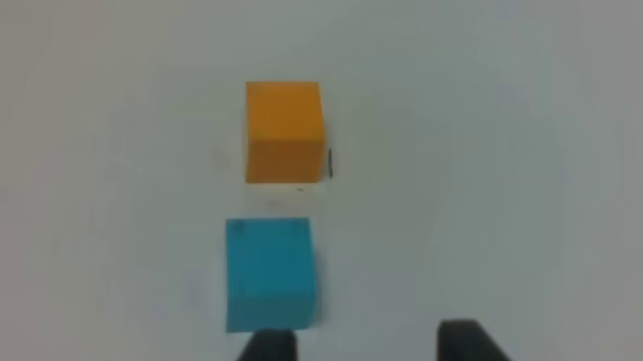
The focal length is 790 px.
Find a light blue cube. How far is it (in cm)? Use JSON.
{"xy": [270, 272], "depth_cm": 36.3}
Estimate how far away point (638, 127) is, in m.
0.504
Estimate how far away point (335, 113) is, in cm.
48.0
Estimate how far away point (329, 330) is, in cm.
38.8
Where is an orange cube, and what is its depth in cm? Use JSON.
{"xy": [282, 129], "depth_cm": 41.0}
